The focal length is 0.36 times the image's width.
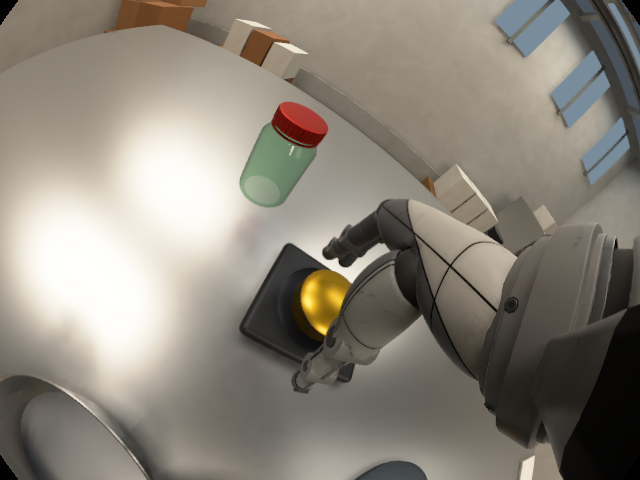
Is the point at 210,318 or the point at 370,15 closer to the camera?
the point at 210,318

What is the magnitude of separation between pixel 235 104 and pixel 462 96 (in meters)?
3.497

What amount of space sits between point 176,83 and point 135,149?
0.815ft

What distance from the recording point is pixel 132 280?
0.173 meters

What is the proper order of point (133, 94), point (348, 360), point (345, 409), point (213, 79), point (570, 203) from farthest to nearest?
1. point (570, 203)
2. point (213, 79)
3. point (133, 94)
4. point (345, 409)
5. point (348, 360)

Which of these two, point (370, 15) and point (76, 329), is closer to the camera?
point (76, 329)

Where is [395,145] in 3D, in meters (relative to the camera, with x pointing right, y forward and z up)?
(1.175, 3.282, 1.471)

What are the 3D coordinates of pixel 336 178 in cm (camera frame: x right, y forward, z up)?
(3.3, 45.4, 12.3)

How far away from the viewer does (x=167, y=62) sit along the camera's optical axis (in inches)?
15.05

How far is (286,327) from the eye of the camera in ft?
0.714

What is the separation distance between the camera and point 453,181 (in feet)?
9.139

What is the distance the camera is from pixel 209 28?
250.8 cm

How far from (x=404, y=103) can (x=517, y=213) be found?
7.811ft

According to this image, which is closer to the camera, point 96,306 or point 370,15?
point 96,306

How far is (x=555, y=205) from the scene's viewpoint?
2.749 meters

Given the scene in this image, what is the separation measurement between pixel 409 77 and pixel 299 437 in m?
3.682

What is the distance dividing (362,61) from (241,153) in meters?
3.375

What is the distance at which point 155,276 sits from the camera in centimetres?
19.0

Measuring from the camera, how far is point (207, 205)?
26.6cm

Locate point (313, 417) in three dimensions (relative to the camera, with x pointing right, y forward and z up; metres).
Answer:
(-0.007, 0.196, -0.188)

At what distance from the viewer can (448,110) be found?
2.672 meters

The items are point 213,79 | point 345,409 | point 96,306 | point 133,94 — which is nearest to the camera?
point 96,306

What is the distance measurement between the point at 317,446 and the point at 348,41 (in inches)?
149.63
